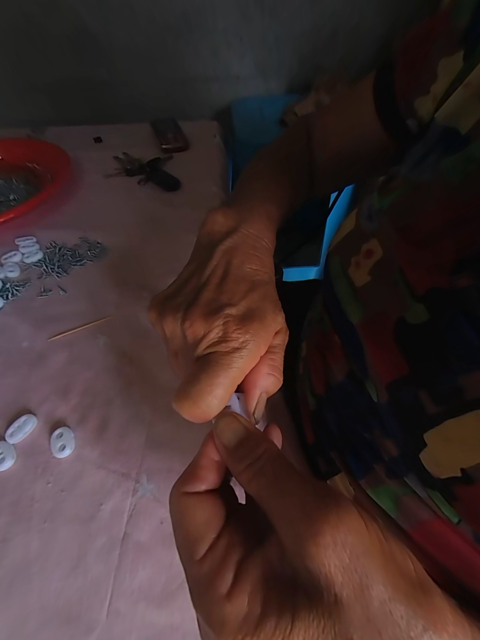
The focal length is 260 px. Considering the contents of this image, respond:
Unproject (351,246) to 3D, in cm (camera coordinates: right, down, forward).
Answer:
(8.3, -5.5, 19.3)

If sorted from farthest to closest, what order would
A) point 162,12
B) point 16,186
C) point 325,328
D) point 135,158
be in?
point 162,12
point 135,158
point 16,186
point 325,328

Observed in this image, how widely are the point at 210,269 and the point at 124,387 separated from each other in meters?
0.139

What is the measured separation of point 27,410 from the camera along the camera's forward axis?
0.713ft

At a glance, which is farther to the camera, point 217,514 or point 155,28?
point 155,28

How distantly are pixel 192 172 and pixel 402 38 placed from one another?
0.636m

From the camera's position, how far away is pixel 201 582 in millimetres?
96

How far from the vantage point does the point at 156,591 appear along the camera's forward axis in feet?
0.516

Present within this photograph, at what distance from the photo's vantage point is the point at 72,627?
0.487 ft

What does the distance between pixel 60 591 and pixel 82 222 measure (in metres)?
0.372

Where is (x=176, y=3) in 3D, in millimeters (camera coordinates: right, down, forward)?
(-140, -696, 571)

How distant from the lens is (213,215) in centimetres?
18.9

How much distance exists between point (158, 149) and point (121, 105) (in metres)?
0.531

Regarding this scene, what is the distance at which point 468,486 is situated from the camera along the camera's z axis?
0.117 m

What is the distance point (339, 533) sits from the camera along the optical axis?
0.087 meters

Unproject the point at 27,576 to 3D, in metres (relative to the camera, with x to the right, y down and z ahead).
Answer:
(-0.131, 0.158, 0.160)

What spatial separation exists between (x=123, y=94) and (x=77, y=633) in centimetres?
105.7

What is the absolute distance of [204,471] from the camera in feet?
0.397

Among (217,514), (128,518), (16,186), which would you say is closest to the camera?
(217,514)

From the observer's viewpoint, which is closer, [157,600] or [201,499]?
[201,499]

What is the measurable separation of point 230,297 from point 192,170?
0.382 m

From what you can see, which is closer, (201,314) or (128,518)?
(201,314)

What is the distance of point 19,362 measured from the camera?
24.4 cm
